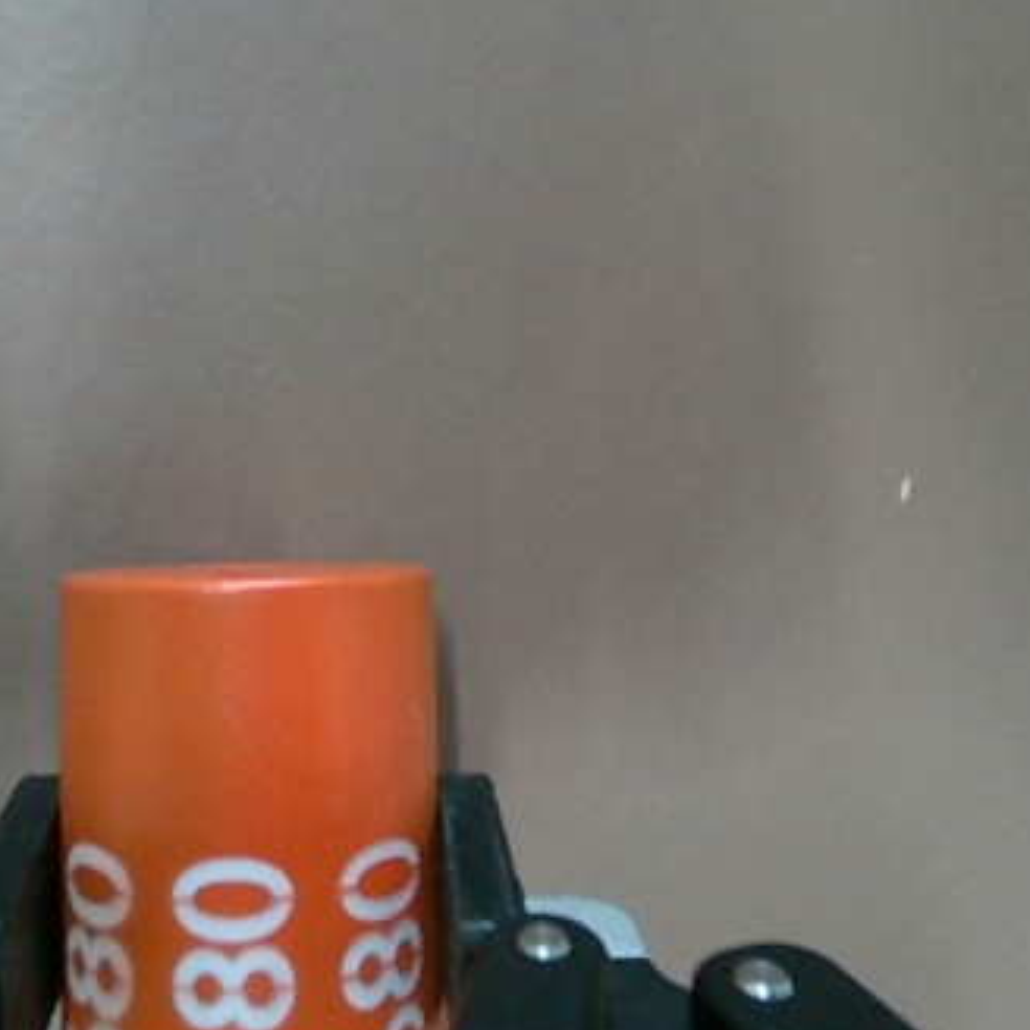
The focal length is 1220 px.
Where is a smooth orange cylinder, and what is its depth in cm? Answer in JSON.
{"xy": [249, 704], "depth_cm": 12.6}
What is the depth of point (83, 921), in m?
0.131
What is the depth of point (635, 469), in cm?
17.9
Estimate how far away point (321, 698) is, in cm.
12.9
